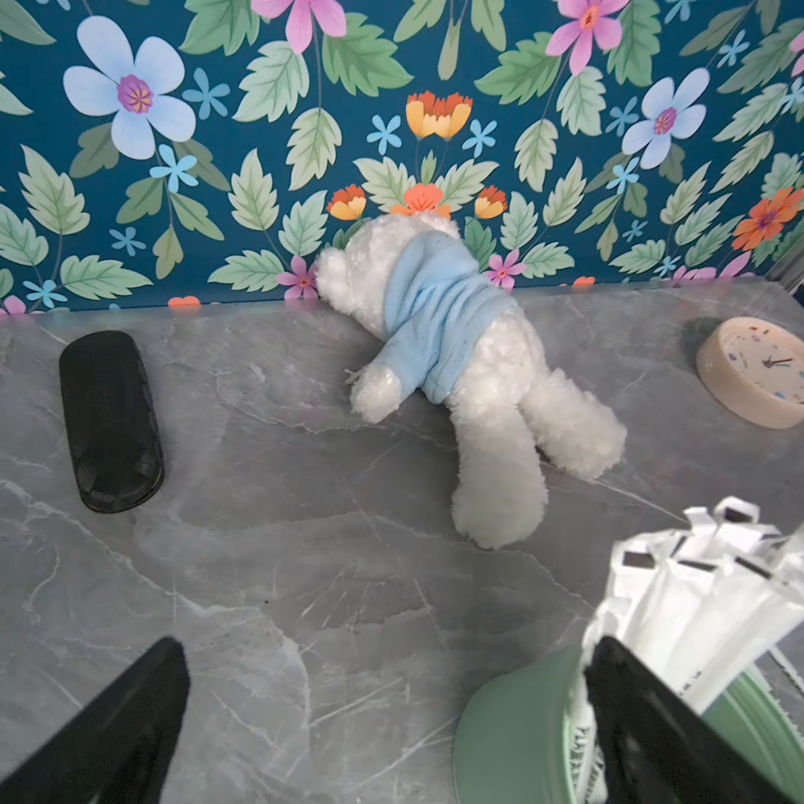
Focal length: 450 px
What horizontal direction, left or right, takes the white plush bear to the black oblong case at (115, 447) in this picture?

Left

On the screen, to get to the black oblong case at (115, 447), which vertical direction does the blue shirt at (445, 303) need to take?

Down

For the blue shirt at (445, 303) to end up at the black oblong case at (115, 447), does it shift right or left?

Left

